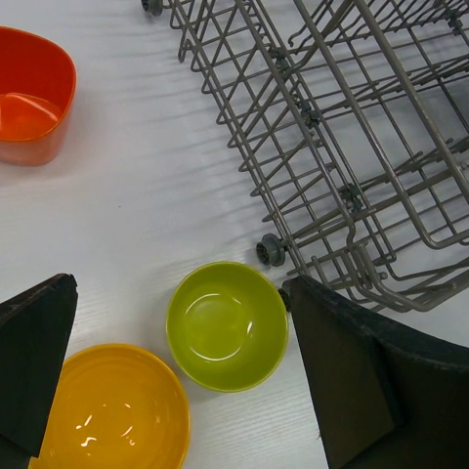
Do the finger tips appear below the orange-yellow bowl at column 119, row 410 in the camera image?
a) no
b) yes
a
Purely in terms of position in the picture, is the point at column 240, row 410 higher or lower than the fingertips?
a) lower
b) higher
a
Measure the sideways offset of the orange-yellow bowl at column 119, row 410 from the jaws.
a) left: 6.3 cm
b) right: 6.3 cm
a
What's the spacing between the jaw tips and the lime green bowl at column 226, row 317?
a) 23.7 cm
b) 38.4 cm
a
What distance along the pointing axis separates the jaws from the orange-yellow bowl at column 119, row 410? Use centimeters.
1.1 cm
